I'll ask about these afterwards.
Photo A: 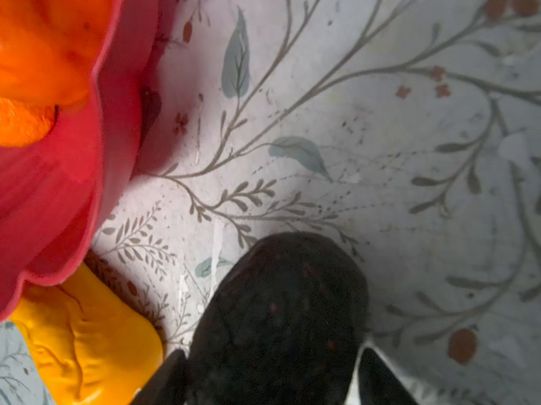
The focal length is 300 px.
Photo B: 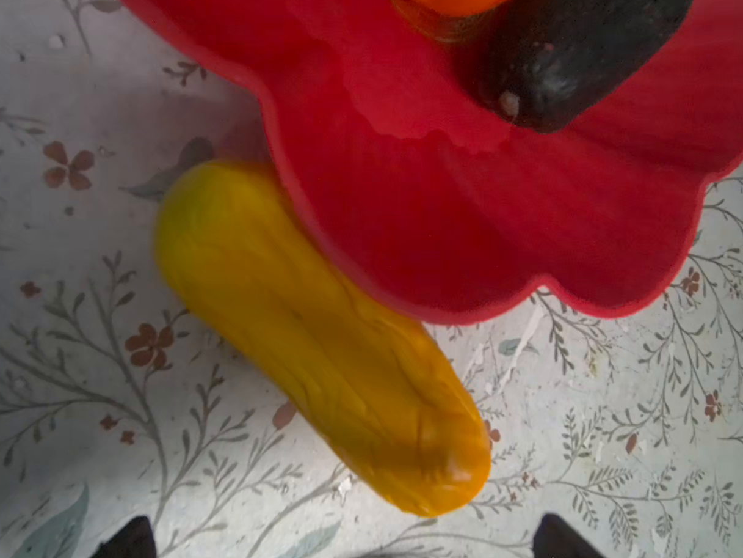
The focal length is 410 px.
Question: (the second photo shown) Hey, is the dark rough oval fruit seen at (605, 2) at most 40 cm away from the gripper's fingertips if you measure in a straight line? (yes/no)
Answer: yes

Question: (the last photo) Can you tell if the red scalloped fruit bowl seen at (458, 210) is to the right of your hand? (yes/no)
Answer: yes

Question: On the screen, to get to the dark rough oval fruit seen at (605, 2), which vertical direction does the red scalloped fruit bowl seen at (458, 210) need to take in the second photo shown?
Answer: up

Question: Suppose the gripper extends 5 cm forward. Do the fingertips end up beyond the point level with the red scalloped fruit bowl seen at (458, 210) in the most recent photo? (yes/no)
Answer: no

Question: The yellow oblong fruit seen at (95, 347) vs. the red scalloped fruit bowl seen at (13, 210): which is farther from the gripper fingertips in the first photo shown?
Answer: the red scalloped fruit bowl

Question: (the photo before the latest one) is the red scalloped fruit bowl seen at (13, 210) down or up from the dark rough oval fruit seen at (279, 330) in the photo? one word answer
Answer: up

